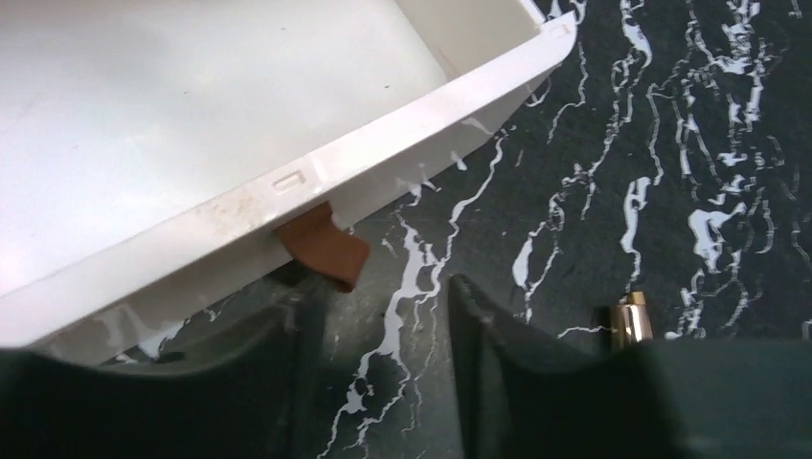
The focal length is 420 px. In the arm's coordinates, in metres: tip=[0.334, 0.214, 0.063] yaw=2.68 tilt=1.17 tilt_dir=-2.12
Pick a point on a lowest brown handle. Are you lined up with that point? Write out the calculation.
Lowest brown handle: pixel (326, 249)
Where the gripper would land if lowered straight down: (366, 300)
Offset right in the picture ≈ -0.021 m
Offset up in the picture ≈ 0.011 m
Picture right, in the arm's axes = (cos(yaw), sin(yaw)) = (cos(2.68), sin(2.68)) = (-0.895, 0.445)
Picture up, in the arm's axes = (-sin(yaw), cos(yaw)) = (-0.445, -0.895)
Move = offset right × picture right + offset up × picture up = -0.021 × (-0.895, 0.445) + 0.011 × (-0.445, -0.895) = (0.014, -0.019) m
New position = tip + move = (0.334, 0.214) + (0.014, -0.019) = (0.348, 0.195) m
Length of the move = √(0.014² + (-0.019)²) = 0.024 m
Lined up (within 0.02 m)? 0.024 ≥ 0.02, so no
